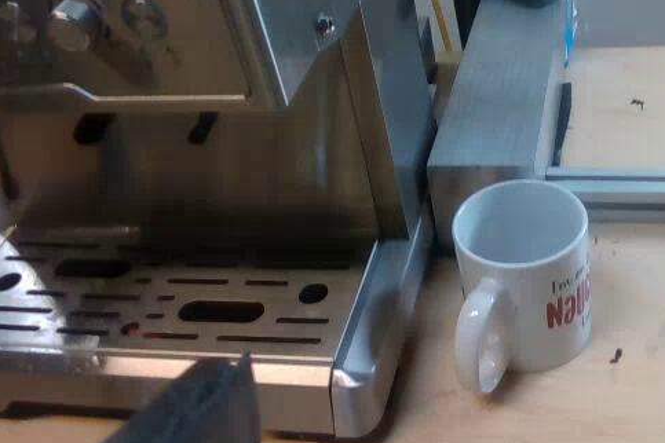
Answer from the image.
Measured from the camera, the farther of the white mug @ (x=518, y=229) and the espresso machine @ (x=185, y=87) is the white mug.
